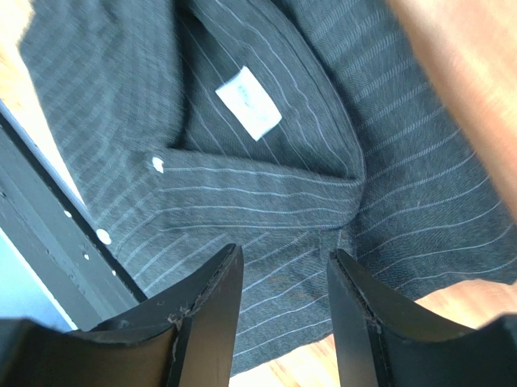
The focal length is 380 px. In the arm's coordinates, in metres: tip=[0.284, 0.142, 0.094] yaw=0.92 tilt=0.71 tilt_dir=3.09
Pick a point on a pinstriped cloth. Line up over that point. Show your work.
Pinstriped cloth: at (359, 181)
Spot straight below the gripper: (323, 221)
Gap right in the picture ~ 0.018 m
Gap up in the picture ~ 0.023 m
Picture right, in the arm's axes = (cos(yaw), sin(yaw)) = (cos(0.92), sin(0.92)) = (0.606, 0.796)
Picture up, in the arm's axes = (-sin(yaw), cos(yaw)) = (-0.796, 0.606)
Move = gap right * picture right + gap up * picture up = 0.018 * (0.606, 0.796) + 0.023 * (-0.796, 0.606) = (-0.007, 0.028) m
Target = tip + move = (0.284, 0.142) + (-0.007, 0.028) = (0.277, 0.170) m
Length of the move = sqrt((-0.007)**2 + 0.028**2) = 0.029 m
Already lined up (within 0.02 m)? 0.029 >= 0.02, so no
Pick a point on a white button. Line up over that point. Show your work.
White button: at (103, 235)
Spot straight below the gripper: (323, 221)
Gap right in the picture ~ -0.162 m
Gap up in the picture ~ -0.034 m
Picture right, in the arm's axes = (cos(yaw), sin(yaw)) = (cos(0.92), sin(0.92)) = (0.606, 0.796)
Picture up, in the arm's axes = (-sin(yaw), cos(yaw)) = (-0.796, 0.606)
Move = gap right * picture right + gap up * picture up = -0.162 * (0.606, 0.796) + (-0.034) * (-0.796, 0.606) = (-0.071, -0.150) m
Target = tip + move = (0.284, 0.142) + (-0.071, -0.150) = (0.213, -0.008) m
Length of the move = sqrt((-0.071)**2 + (-0.150)**2) = 0.166 m
Already lined up (within 0.02 m)? 0.166 >= 0.02, so no
